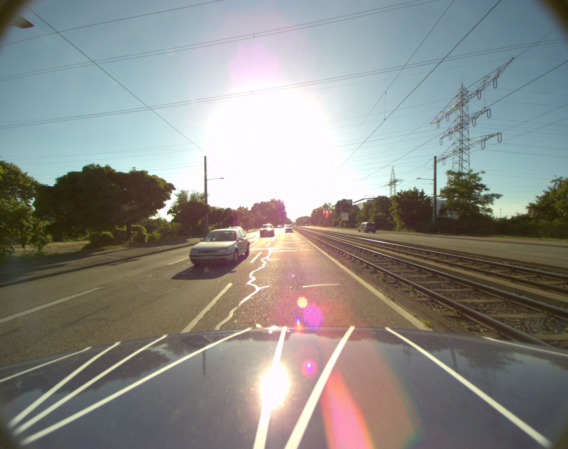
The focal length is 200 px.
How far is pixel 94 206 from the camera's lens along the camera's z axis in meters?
12.0

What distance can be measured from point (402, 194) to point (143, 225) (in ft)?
167

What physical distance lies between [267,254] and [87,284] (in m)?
7.17

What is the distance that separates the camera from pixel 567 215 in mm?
15474

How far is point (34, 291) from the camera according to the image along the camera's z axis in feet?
18.7

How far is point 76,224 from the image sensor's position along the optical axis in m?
12.4

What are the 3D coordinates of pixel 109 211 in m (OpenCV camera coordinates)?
(-11.72, -1.00, 13.30)

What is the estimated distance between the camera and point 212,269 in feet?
25.5

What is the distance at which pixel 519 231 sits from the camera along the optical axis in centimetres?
1997

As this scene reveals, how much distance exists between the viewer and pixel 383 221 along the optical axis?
47.0m

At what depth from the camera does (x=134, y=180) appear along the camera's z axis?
13116mm

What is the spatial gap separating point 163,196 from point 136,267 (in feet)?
29.5

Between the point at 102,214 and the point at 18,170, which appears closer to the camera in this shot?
the point at 102,214

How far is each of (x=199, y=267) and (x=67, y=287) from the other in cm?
369

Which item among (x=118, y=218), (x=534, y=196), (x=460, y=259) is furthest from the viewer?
(x=534, y=196)

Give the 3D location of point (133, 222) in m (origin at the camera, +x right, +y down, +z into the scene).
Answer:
(-11.63, -0.35, 15.30)

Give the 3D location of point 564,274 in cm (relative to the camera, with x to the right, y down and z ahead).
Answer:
(855, 146, 611)

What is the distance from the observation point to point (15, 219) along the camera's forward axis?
19060mm

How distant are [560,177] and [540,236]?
5209 millimetres

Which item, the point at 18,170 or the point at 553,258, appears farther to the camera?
the point at 18,170

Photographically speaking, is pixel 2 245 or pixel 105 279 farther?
pixel 2 245

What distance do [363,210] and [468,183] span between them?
4336 cm

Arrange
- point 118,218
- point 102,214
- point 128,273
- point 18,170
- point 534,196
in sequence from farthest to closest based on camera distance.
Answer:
point 18,170
point 534,196
point 118,218
point 102,214
point 128,273
